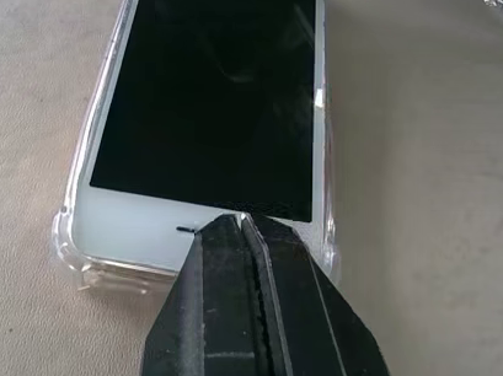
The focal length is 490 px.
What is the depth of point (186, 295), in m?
0.068
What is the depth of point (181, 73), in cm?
13.0
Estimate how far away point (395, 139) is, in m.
0.141
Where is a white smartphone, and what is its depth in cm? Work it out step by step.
Location: (207, 128)
Endpoints: (100, 84), (323, 106)
Span in pixels = sqrt((323 - 100)^2 + (106 - 84)^2) = 224 px
Actual span: about 5.9 cm
Distance from the camera = focal length * actual span / span in pixels = 490 * 5.9 / 224 = 12.9 cm
